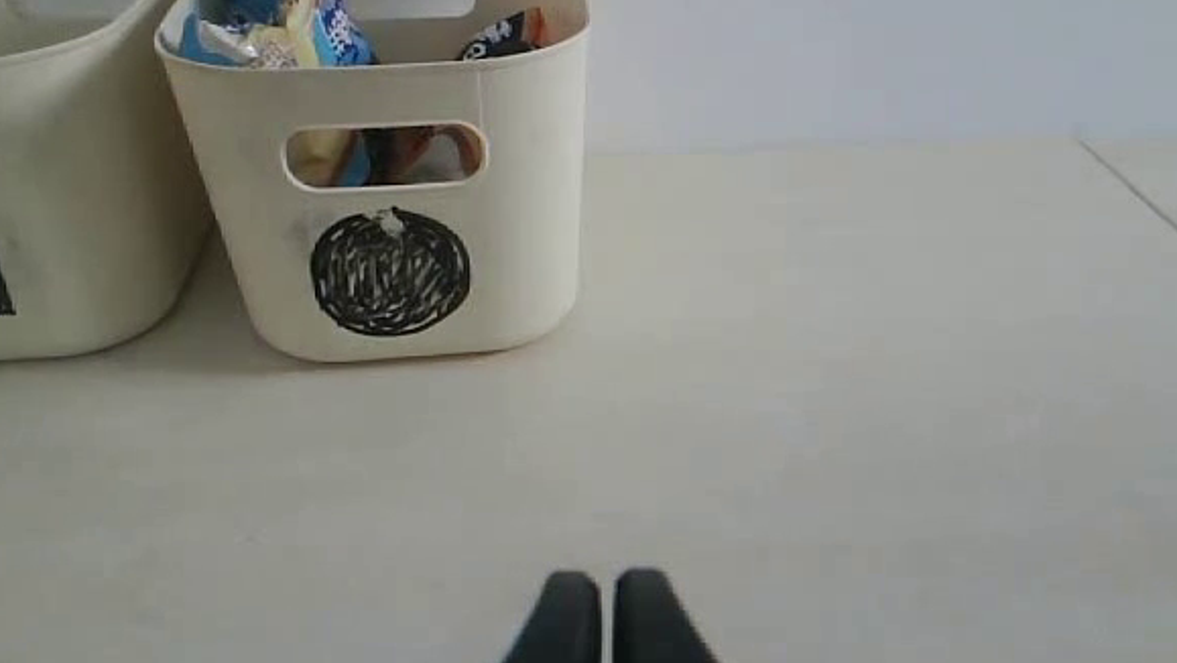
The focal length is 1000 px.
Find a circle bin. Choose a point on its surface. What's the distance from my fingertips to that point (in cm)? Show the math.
Where the fingertips would meet: at (615, 637), depth ≈ 12.0 cm
Circle bin: at (458, 267), depth ≈ 43.6 cm
Ahead = object depth - fingertip depth = 43.6 - 12.0 = 31.6 cm
Right of the fingertips ≈ -7.0 cm
Down from the fingertips ≈ -7.7 cm
Total distance = √(ahead² + right² + down²) = √(31.6² + (-7.0)² + (-7.7)²) = 33.3 cm
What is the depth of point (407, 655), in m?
0.332
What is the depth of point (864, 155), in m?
0.667
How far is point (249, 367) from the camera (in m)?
0.467
